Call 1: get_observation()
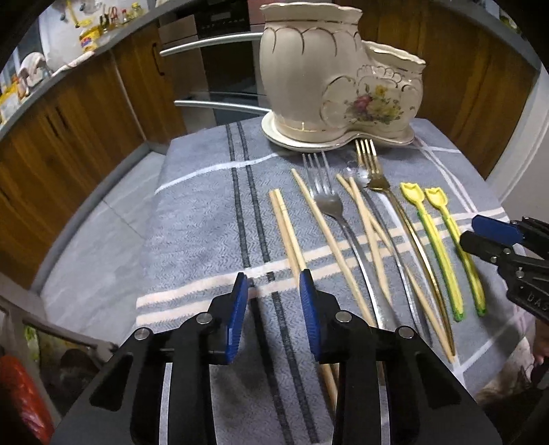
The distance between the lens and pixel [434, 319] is 11 centimeters.
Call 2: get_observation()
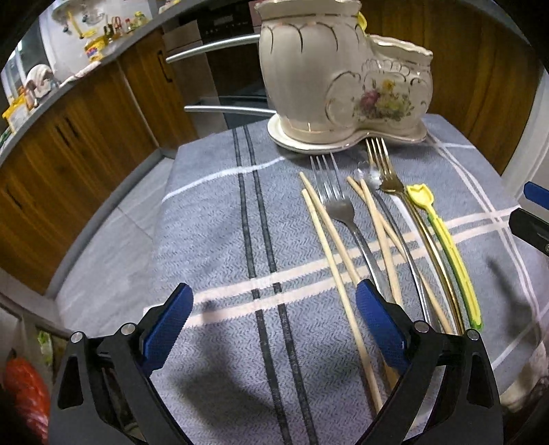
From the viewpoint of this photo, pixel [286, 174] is 19 centimeters away.
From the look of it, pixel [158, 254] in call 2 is 16 centimeters from the camera.
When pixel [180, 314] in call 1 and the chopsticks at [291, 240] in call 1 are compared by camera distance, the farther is the chopsticks at [291, 240] in call 1.
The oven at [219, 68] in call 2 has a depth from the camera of 48 centimeters.
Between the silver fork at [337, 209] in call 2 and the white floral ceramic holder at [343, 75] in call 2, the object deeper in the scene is the silver fork.
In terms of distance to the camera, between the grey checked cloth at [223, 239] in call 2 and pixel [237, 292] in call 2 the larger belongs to the grey checked cloth at [223, 239] in call 2.
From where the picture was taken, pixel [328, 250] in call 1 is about 15 centimeters away.
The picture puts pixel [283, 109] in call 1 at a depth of 17 centimeters.
